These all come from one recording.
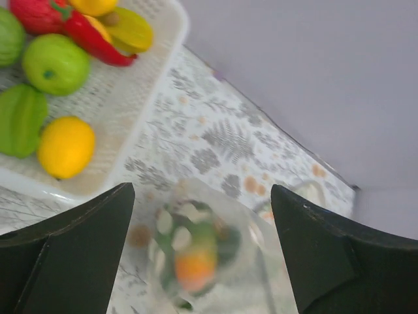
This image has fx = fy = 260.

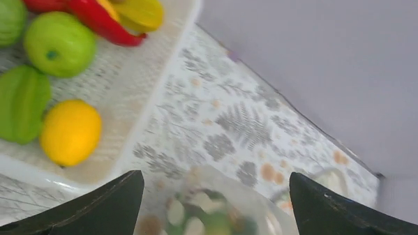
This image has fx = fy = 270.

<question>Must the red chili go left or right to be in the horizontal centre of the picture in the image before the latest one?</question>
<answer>right</answer>
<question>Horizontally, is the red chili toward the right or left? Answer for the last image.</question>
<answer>left</answer>
